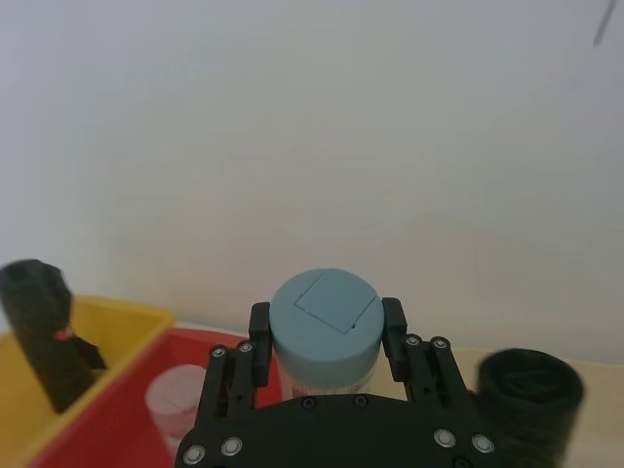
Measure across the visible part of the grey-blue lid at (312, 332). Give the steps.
Physical span: about 4.3 cm
Endpoints: (273, 336), (382, 326)
Apparent span = sqrt((382 - 273)^2 + (336 - 326)^2) = 109 px
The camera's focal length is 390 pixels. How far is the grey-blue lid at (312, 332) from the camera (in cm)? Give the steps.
Distance from the camera = focal length * physical span / apparent span = 390 * 4.3 / 109 = 15.4 cm
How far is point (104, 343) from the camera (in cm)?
45.6
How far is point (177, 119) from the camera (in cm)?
38.5
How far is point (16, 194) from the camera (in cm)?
53.5
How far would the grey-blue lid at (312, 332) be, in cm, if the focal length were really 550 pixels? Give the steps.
Distance from the camera = focal length * physical span / apparent span = 550 * 4.3 / 109 = 21.7 cm
